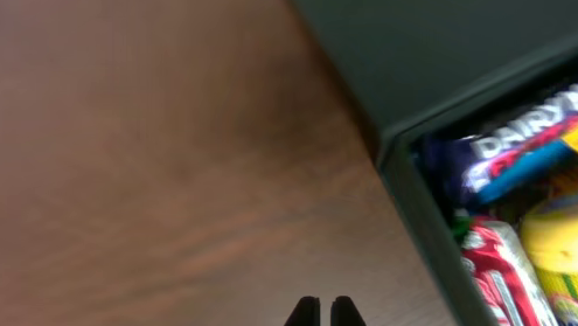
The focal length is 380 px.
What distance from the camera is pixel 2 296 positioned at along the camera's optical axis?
0.243 meters

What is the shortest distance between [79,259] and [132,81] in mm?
116

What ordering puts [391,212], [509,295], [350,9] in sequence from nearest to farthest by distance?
[509,295] < [391,212] < [350,9]

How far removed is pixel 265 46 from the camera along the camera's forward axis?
248mm

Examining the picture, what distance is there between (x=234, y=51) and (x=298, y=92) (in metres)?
0.050

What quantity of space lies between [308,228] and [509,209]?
0.360ft

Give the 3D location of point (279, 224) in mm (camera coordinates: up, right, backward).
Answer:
(-37, -5, -229)

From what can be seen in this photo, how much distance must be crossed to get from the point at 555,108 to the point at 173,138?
0.209 m

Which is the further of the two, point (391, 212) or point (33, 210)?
point (33, 210)

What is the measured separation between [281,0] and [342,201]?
135 mm

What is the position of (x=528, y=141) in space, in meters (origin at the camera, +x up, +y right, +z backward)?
(0.010, 0.107, -0.160)

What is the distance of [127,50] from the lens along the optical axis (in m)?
0.259

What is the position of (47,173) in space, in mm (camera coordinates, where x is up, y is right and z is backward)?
(-7, -152, -252)

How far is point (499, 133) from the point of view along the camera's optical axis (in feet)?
0.527

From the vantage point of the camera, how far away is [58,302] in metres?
0.238

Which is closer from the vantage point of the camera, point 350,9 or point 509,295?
point 509,295

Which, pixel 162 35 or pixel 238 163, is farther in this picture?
pixel 162 35

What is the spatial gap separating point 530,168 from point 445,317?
0.099 m

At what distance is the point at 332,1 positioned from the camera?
0.805 ft

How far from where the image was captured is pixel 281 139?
236 mm

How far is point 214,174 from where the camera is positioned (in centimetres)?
23.9

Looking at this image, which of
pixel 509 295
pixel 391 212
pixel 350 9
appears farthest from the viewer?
pixel 350 9

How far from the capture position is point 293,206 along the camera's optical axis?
0.229m
